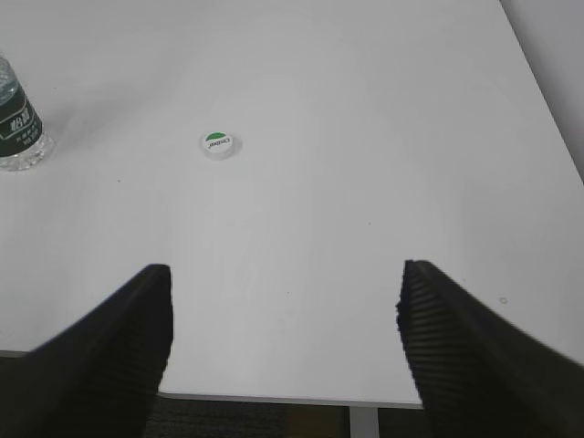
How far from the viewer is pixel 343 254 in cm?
39.7

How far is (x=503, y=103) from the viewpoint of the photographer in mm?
531

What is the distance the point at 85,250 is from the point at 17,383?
0.35m

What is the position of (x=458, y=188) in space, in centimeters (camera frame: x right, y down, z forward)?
(16.4, -1.4, 45.0)

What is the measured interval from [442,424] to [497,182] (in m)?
0.41

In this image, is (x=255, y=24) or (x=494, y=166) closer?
(x=494, y=166)

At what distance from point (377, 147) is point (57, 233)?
1.044 feet

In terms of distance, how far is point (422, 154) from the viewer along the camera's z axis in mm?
474

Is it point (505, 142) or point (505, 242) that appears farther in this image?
point (505, 142)

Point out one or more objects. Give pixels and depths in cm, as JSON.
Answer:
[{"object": "cap", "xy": [218, 144], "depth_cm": 45.1}]

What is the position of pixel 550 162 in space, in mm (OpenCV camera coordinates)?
(271, -42, 477)

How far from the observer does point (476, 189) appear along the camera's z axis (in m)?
0.45

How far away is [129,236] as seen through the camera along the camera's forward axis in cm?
39.6

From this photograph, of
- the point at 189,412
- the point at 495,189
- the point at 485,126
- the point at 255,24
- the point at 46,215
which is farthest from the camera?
the point at 189,412

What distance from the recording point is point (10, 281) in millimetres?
366

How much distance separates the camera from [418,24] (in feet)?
2.04

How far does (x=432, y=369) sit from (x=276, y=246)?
30.1 cm

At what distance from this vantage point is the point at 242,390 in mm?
326
